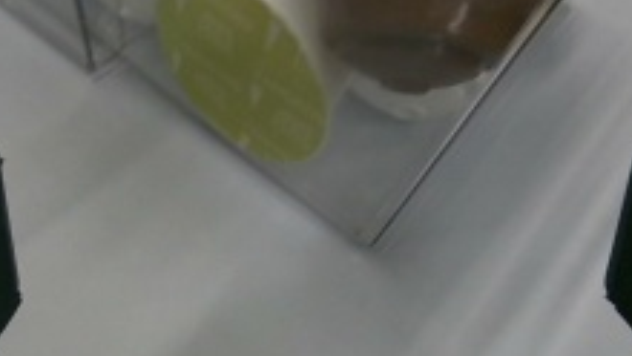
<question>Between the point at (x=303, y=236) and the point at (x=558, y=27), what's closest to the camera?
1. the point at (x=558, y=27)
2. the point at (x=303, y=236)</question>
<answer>2. the point at (x=303, y=236)</answer>
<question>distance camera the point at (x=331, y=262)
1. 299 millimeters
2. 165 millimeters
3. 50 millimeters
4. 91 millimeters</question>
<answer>2. 165 millimeters</answer>
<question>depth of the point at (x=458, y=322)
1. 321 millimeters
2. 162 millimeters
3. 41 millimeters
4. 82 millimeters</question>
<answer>2. 162 millimeters</answer>
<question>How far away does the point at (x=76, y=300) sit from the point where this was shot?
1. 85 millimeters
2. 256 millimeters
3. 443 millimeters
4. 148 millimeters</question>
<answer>4. 148 millimeters</answer>
